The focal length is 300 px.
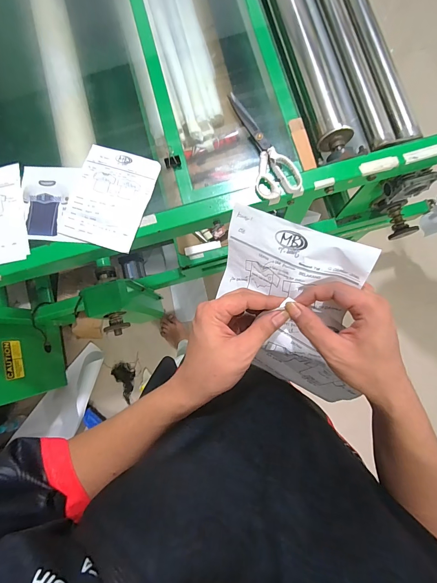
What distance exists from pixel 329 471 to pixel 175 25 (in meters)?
1.265

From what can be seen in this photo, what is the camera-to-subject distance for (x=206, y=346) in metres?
0.292

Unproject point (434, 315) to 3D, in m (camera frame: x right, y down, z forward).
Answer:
(0.913, 0.101, 1.278)

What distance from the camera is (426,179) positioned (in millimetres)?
642

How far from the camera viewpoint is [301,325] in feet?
0.988

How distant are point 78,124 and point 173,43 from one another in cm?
40.3

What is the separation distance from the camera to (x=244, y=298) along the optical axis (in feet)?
0.997

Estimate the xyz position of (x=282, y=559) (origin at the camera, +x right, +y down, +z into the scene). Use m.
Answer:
(0.039, 0.164, 0.185)

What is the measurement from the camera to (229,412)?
0.333 m

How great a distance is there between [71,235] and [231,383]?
0.495 meters

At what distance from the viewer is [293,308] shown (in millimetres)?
308

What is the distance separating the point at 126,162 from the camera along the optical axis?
2.071ft

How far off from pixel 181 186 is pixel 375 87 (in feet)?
1.644

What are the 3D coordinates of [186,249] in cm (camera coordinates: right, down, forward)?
(-10.0, -13.1, 94.8)

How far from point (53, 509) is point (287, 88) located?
768mm

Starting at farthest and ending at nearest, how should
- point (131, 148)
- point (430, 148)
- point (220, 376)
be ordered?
point (131, 148) → point (430, 148) → point (220, 376)

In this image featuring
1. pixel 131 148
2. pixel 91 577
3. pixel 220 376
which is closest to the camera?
pixel 91 577

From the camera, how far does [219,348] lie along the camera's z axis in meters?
0.291

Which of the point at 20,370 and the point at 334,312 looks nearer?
the point at 334,312

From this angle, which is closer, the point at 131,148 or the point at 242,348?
the point at 242,348

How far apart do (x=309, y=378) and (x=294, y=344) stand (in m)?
0.076

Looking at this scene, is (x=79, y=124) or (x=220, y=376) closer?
(x=220, y=376)

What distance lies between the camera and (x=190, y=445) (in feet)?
0.901
